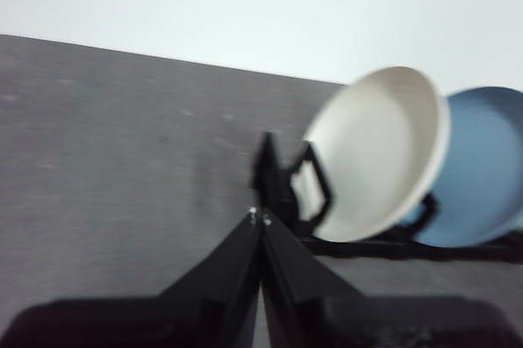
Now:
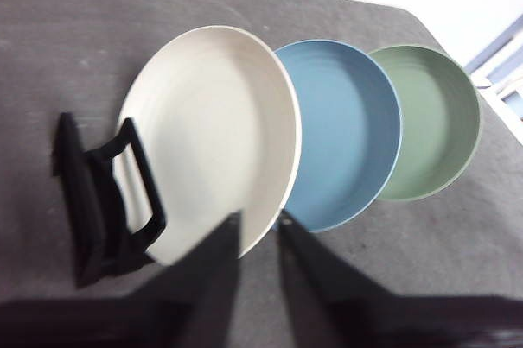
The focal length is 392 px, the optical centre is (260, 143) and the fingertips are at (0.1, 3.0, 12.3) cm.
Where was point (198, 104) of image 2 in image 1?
[365, 130]
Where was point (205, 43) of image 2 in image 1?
[377, 83]
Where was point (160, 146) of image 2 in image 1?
[334, 161]
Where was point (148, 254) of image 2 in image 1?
[314, 235]
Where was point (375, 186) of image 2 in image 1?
out of view
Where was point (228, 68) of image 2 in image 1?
[393, 103]
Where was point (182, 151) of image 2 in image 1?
[350, 167]
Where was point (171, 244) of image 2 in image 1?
[334, 234]
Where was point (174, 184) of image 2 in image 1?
[340, 191]
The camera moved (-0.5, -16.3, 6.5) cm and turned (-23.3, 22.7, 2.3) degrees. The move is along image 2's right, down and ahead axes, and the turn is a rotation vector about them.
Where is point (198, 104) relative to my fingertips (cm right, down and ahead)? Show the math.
Same point in image 1: (365, 130)
Lens distortion: small
Without the rotation = (365, 130) rotated by (23.3, -22.7, -2.3) degrees = (203, -42)
Disparity in y = -42 - 104 = -146 px
Pixels from centre = -42 - 143 = -185 px
Depth = (focal length × move down - pixels from centre × move ahead) / disparity = (392 × (-16.3) - (-185) × 6.5) / (-146) = (-6389.6 - (-1202.5)) / (-146) = -5187.1 / (-146) = 35.5 cm
Right of the camera = (x - centre x) × depth / focal length = (198 - 260) × 35.5 / 392 = -5.6 cm
Down from the camera = (y - centre y) × depth / focal length = (104 - 143) × 35.5 / 392 = -3.5 cm
From the fingertips = (right, down, depth) - fingertips = (-5.6, -3.5, 35.5) - (0.1, 3.0, 12.3) = (-5.7, -6.5, 23.2) cm
Between the fingers? no
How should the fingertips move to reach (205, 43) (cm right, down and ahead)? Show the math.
Same point in image 1: (377, 83)
Lens distortion: small
Without the rotation = (377, 83) rotated by (23.3, -22.7, -2.3) degrees = (215, -100)
Disparity in y = -100 - 43 = -143 px
Pixels from centre = -100 - 143 = -243 px
Depth = (focal length × move down - pixels from centre × move ahead) / disparity = (392 × (-16.3) - (-243) × 6.5) / (-143) = (-6389.6 - (-1579.5)) / (-143) = -4810.1 / (-143) = 33.6 cm
Right of the camera = (x - centre x) × depth / focal length = (205 - 260) × 33.6 / 392 = -4.7 cm
Down from the camera = (y - centre y) × depth / focal length = (43 - 143) × 33.6 / 392 = -8.6 cm
From the fingertips = (right, down, depth) - fingertips = (-4.7, -8.6, 33.6) - (0.1, 3.0, 12.3) = (-4.8, -11.6, 21.3) cm
Between the fingers? no
